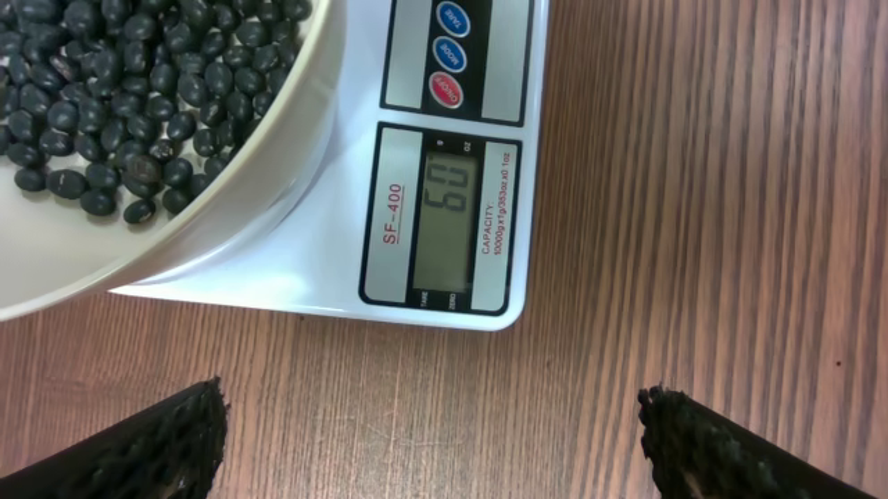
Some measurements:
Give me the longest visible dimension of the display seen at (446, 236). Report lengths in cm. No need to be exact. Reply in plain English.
around 5 cm

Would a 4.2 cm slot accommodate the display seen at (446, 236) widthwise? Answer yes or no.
yes

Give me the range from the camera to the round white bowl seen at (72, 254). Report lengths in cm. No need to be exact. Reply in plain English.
It's roughly 14 cm from the lens.

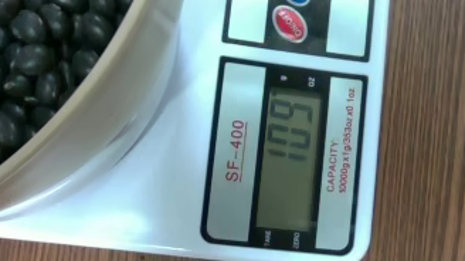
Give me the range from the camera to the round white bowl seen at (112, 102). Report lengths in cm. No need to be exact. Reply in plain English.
It's roughly 10 cm from the lens.

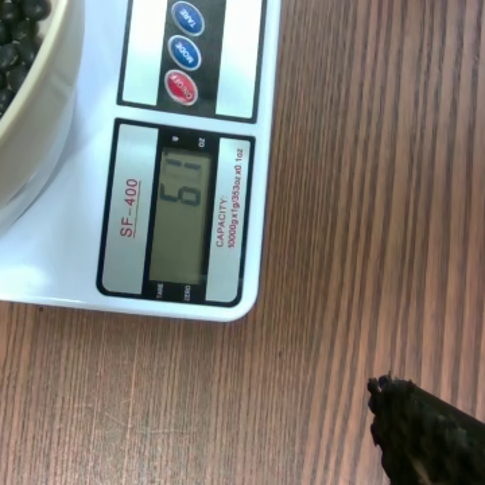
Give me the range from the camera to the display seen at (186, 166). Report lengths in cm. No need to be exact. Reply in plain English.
It's roughly 17 cm from the lens.

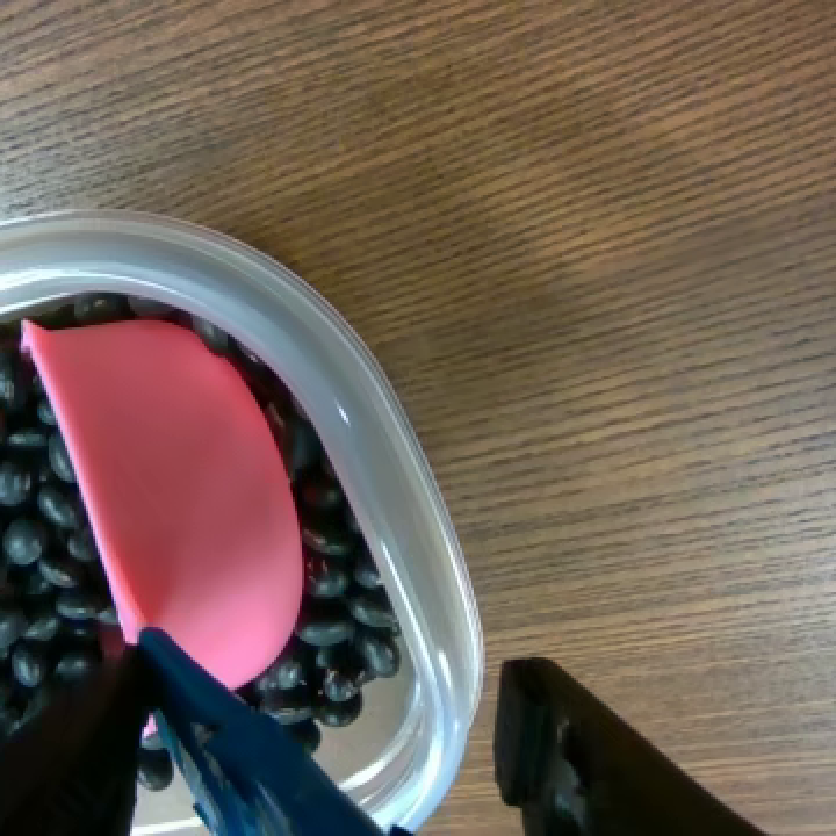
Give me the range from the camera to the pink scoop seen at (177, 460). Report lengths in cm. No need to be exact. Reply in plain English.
It's roughly 12 cm from the lens.

